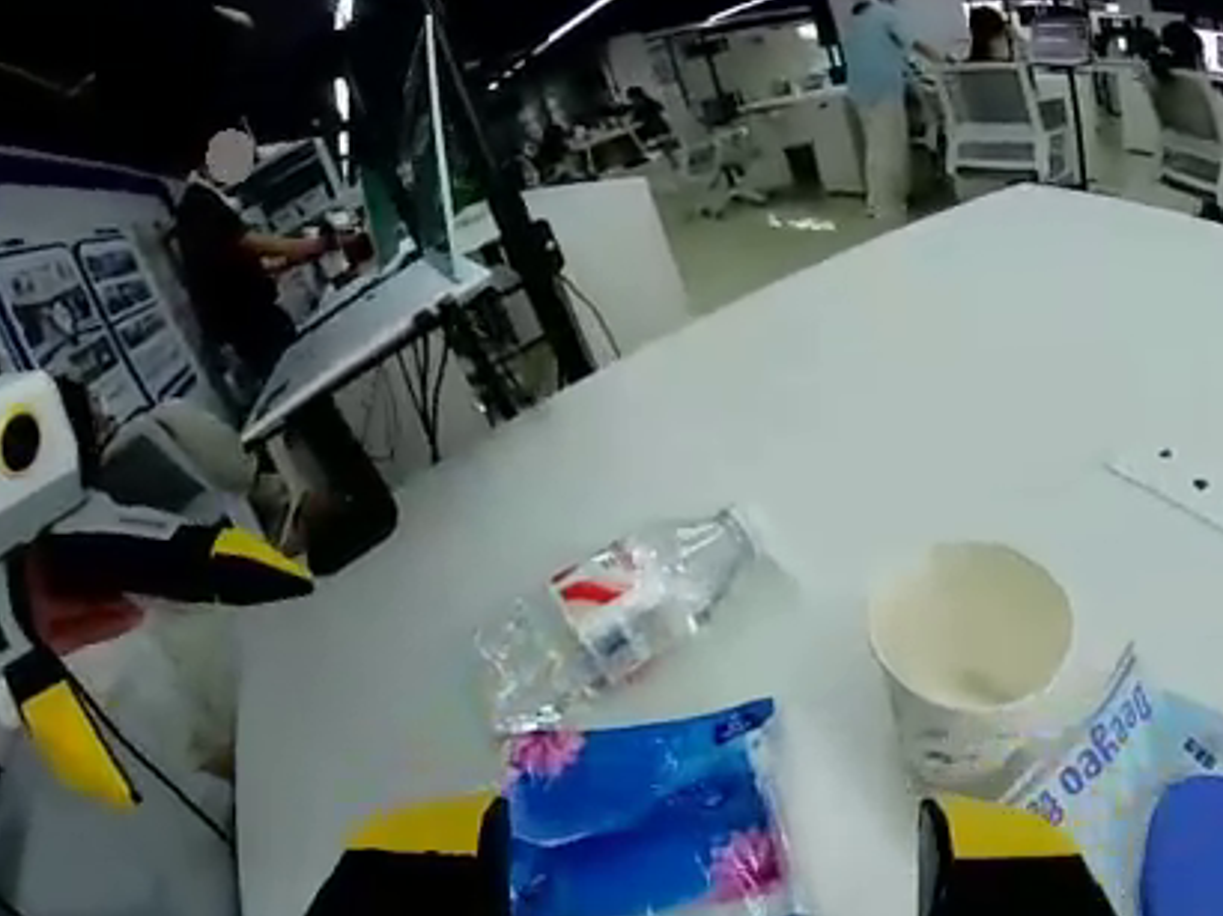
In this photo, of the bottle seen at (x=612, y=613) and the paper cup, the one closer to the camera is the paper cup.
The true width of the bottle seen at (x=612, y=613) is 0.06 meters.
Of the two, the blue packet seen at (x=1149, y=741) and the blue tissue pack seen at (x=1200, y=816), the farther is the blue packet.
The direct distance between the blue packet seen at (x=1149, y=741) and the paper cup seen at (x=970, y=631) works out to 0.09 meters.
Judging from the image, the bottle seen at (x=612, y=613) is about 0.15 meters long.
